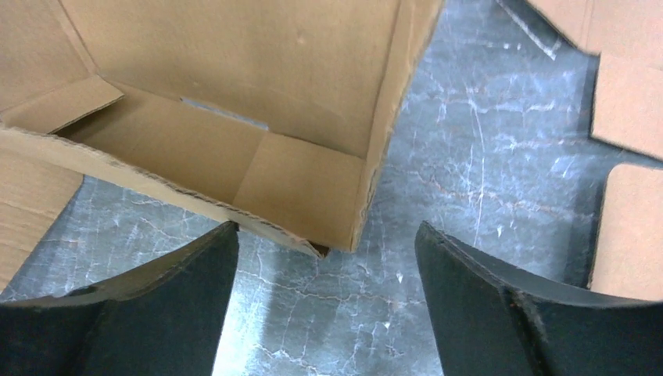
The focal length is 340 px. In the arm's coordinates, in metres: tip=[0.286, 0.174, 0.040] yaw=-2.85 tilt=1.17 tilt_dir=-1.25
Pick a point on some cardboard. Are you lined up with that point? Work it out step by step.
Cardboard: pixel (298, 64)
Going straight down, the gripper lands at: (330, 235)
Offset right in the picture: about -0.010 m
Offset up in the picture: about 0.065 m
Picture right, in the arm's axes = (cos(yaw), sin(yaw)) = (cos(-2.85), sin(-2.85)) = (-0.958, -0.287)
Picture up, in the arm's axes = (-sin(yaw), cos(yaw)) = (0.287, -0.958)
Move = offset right * picture right + offset up * picture up = -0.010 * (-0.958, -0.287) + 0.065 * (0.287, -0.958) = (0.028, -0.059) m
New position = tip + move = (0.286, 0.174) + (0.028, -0.059) = (0.314, 0.115) m
Distance to move = sqrt(0.028^2 + (-0.059)^2) = 0.065 m
Lined up (within 0.02 m)? 0.065 >= 0.02, so no
